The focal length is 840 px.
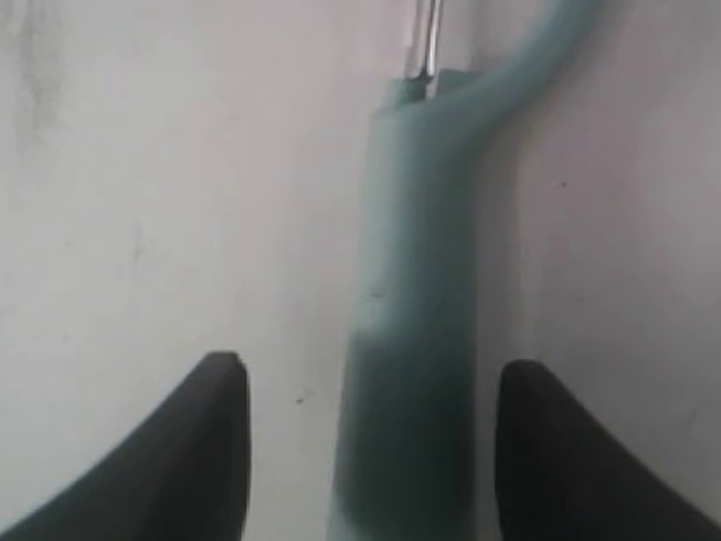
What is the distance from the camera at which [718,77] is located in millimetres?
127

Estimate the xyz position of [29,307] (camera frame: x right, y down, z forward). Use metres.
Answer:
(-0.056, 0.006, 0.144)

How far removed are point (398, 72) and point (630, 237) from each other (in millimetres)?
45

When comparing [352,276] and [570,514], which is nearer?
[570,514]

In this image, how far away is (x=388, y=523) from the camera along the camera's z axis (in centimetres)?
12.2

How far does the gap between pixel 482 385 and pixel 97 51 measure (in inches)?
3.28

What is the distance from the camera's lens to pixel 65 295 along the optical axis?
0.470 feet

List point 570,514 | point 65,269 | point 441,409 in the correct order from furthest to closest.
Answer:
point 65,269 > point 441,409 > point 570,514

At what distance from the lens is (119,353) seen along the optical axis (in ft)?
0.470

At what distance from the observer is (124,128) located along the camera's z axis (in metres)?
0.139

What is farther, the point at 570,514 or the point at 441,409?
the point at 441,409

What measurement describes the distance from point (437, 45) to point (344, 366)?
54 mm

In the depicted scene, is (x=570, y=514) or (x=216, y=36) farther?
(x=216, y=36)

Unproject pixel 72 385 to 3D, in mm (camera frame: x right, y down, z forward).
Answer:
(-48, 19, 145)

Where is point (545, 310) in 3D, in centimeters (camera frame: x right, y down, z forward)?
(2.9, 0.6, 13.4)

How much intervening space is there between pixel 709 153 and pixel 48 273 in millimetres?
109

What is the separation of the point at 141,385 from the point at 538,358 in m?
0.066

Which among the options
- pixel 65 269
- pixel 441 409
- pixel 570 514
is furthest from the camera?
pixel 65 269

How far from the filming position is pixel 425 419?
0.121m

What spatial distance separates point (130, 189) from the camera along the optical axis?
140 millimetres

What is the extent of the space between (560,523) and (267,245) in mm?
69

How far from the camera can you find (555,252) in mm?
133

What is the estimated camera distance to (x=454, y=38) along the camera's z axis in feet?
0.430
